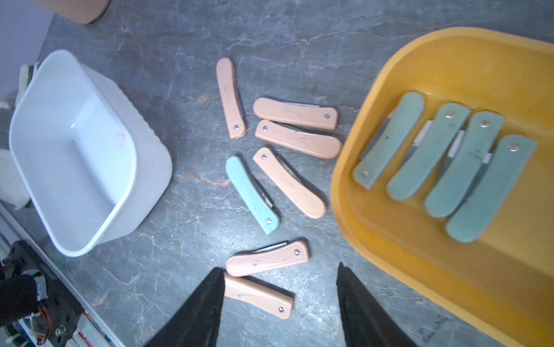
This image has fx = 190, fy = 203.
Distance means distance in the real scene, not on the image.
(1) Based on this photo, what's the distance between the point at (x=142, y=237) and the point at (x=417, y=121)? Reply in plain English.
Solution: Roughly 365 millimeters.
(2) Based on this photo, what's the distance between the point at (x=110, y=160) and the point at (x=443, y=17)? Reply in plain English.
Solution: Roughly 457 millimeters.
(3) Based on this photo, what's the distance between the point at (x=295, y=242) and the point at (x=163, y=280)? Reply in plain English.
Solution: Roughly 193 millimeters.
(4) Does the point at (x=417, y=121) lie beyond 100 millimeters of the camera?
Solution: yep
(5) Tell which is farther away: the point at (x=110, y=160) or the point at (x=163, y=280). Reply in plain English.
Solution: the point at (x=110, y=160)
